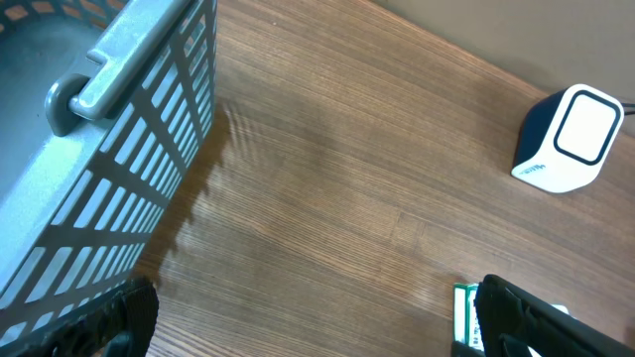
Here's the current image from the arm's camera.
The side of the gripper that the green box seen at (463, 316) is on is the right.
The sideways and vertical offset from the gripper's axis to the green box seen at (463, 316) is 18.2 cm right and 25.8 cm down.
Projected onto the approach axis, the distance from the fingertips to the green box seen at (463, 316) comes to 21.3 cm.
